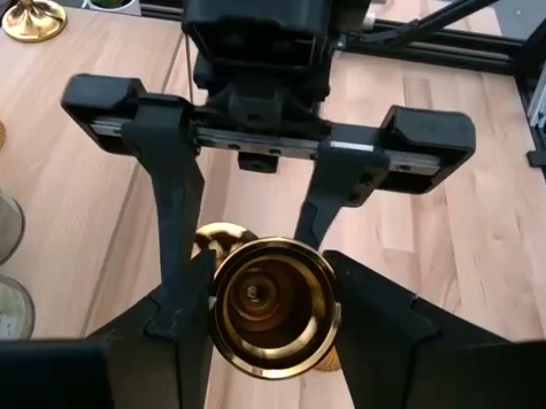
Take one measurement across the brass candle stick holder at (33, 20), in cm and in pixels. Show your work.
Real size ≈ 6.8 cm
Edge pixels: (2, 18), (66, 18)
Size in pixels = 66 − 2 = 64 px
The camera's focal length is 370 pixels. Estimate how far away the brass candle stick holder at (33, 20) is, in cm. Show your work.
Depth = focal length × real size / size in pixels = 370 × 6.8 / 64 = 39.3 cm
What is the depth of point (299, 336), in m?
0.09
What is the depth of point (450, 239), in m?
0.48
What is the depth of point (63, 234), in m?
0.30
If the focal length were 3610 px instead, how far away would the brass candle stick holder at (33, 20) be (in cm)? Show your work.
Depth = focal length × real size / size in pixels = 3610 × 6.8 / 64 = 383.6 cm
